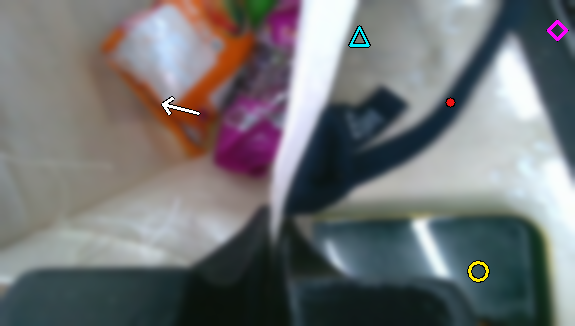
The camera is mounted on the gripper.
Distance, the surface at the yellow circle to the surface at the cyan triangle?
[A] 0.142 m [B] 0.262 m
[B]
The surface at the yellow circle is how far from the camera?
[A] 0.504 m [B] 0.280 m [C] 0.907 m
[B]
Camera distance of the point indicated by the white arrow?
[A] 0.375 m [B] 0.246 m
[B]
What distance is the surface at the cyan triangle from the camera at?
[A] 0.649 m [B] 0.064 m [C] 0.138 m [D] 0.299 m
[D]
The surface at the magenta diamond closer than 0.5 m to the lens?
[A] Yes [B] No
[A]
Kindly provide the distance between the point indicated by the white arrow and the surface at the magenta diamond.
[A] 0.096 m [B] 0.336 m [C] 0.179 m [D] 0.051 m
[B]
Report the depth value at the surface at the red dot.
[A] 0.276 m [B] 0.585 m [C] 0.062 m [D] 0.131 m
[A]
